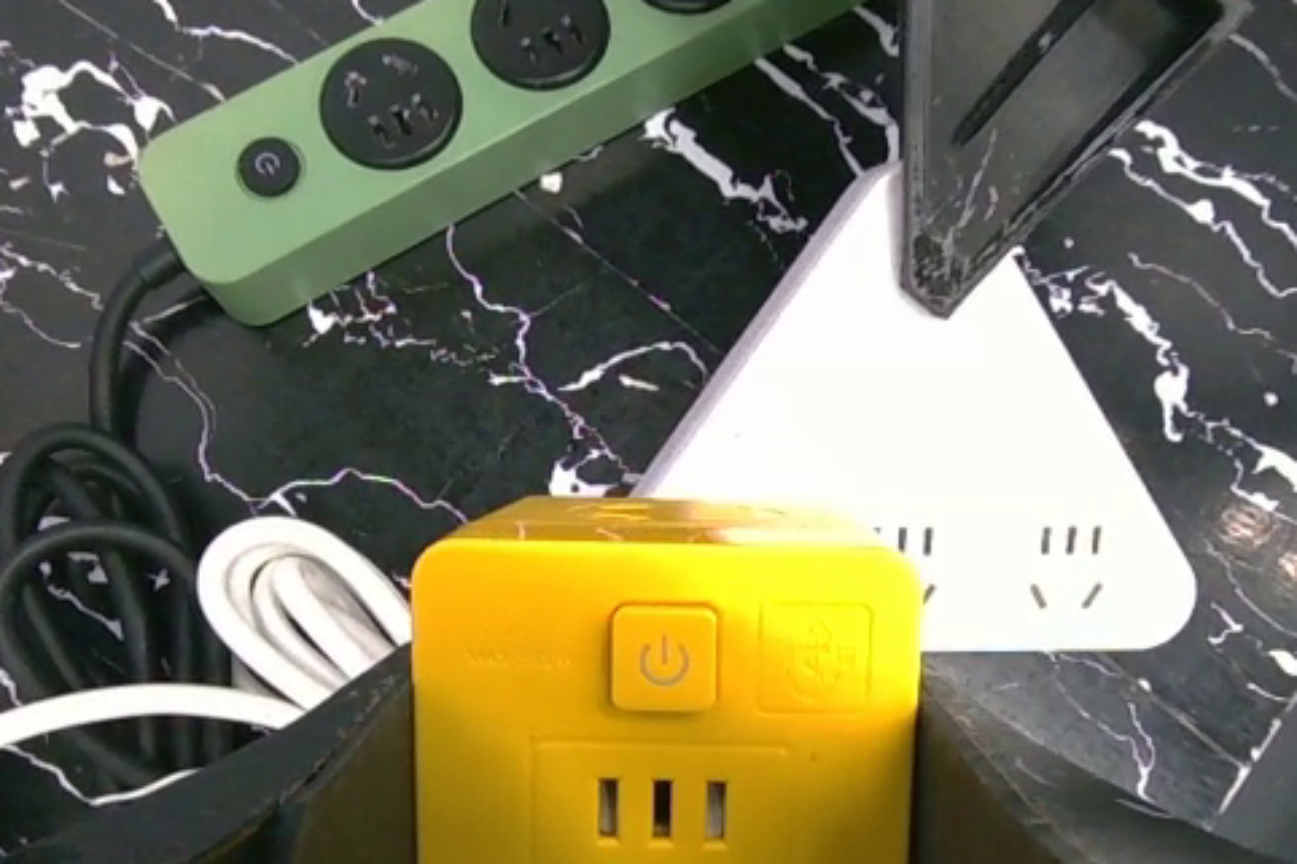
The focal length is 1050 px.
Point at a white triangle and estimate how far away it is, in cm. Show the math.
Location: (956, 434)
Opposite edges: (754, 323), (1177, 629)
Span in pixels = sqrt((1177 - 754)^2 + (629 - 323)^2) = 522 px
True span ≈ 12.9 cm
Depth = focal length * true span / span in pixels = 1050 * 12.9 / 522 = 25.9 cm
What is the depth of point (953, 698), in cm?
12.5
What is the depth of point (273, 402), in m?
0.288
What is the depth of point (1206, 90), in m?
0.318
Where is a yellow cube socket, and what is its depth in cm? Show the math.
Location: (668, 685)
Opposite edges: (418, 754), (910, 769)
Span in pixels = sqrt((910 - 418)^2 + (769 - 754)^2) = 492 px
True span ≈ 5.7 cm
Depth = focal length * true span / span in pixels = 1050 * 5.7 / 492 = 12.2 cm
